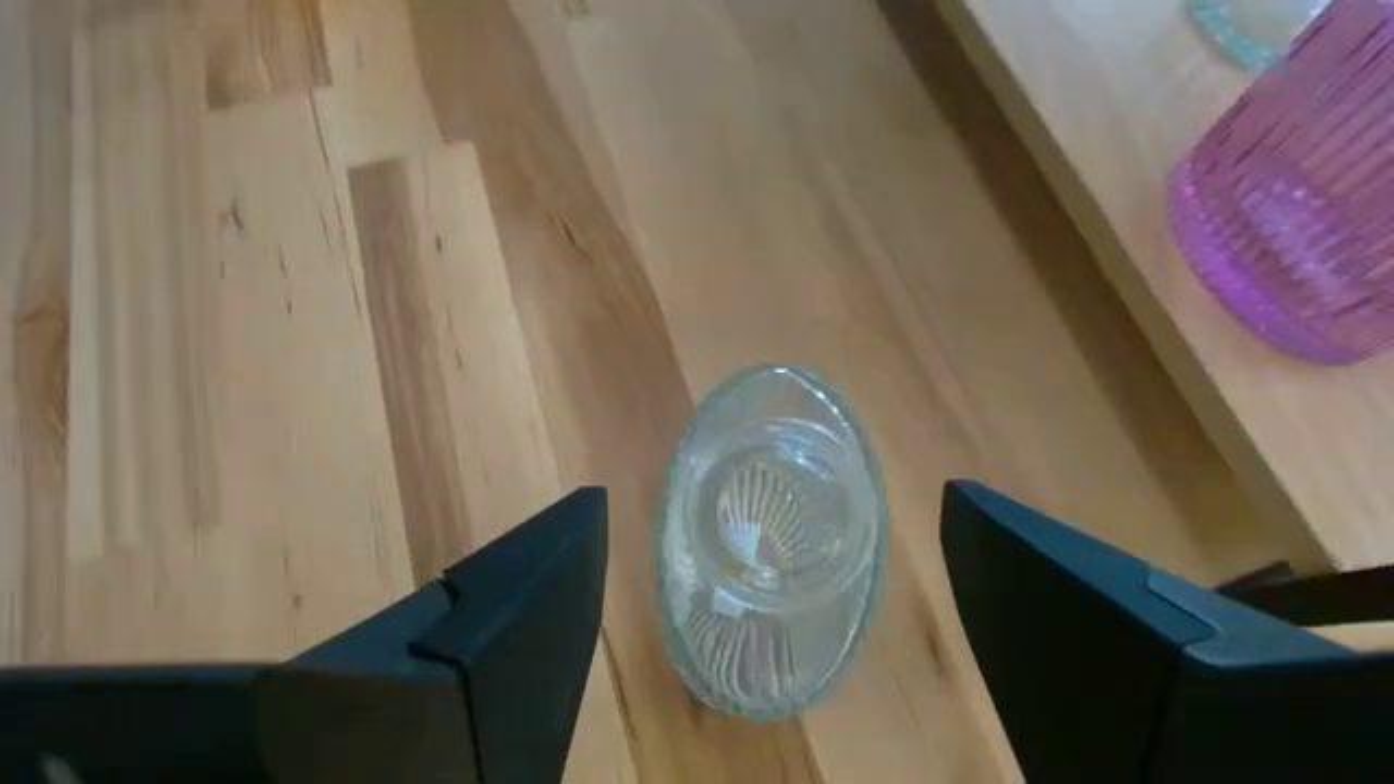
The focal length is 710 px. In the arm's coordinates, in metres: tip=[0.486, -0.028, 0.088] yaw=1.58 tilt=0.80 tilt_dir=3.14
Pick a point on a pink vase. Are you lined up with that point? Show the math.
Pink vase: at (1307, 218)
Where the gripper would land, going straight down: (769, 538)
Error right in the picture ≈ 0.124 m
Error up in the picture ≈ 0.073 m
Picture right, in the arm's axes = (cos(yaw), sin(yaw)) = (cos(1.58), sin(1.58)) = (-0.009, 1.000)
Picture up, in the arm's axes = (-sin(yaw), cos(yaw)) = (-1.000, -0.009)
Move = error right * picture right + error up * picture up = 0.124 * (-0.009, 1.000) + 0.073 * (-1.000, -0.009) = (-0.074, 0.123) m
Goal = tip + move = (0.486, -0.028) + (-0.074, 0.123) = (0.412, 0.095) m
Length of the move = sqrt((-0.074)^2 + 0.123^2) = 0.144 m
Lined up (within 0.02 m)? 0.144 >= 0.02, so no
